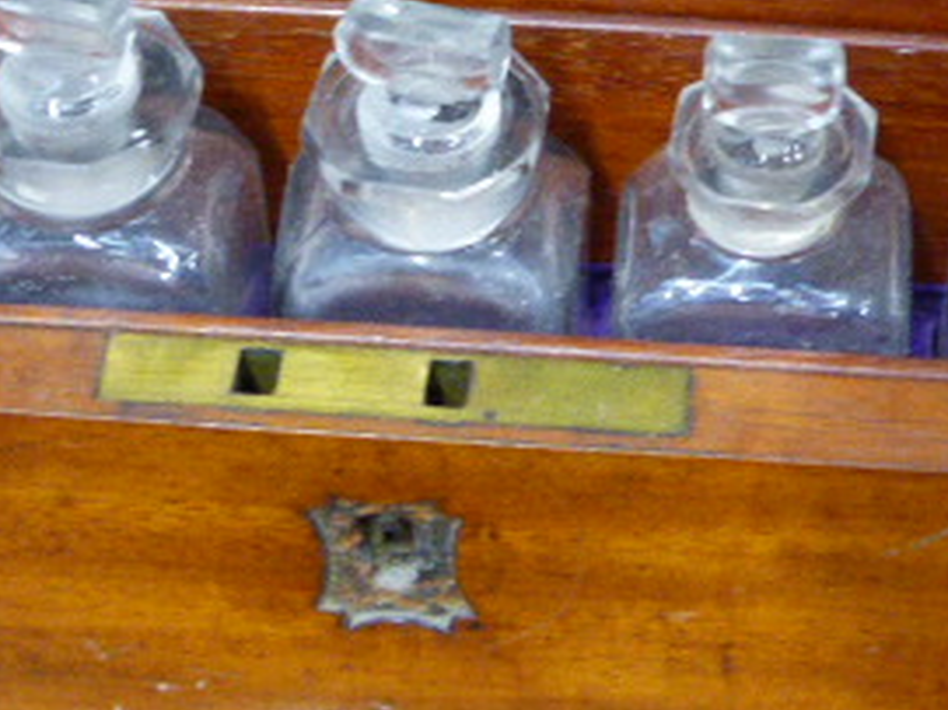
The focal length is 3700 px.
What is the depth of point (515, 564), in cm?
48.7
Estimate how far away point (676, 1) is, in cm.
51.5
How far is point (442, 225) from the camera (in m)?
0.491
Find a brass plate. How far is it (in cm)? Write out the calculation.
Position in the image: (397, 386)
Edge pixels: (103, 365), (690, 400)
Span in pixels = sqrt((690 - 103)^2 + (400 - 365)^2) = 588 px
True span ≈ 7.5 cm
Depth = focal length * true span / span in pixels = 3700 * 7.5 / 588 = 47.2 cm
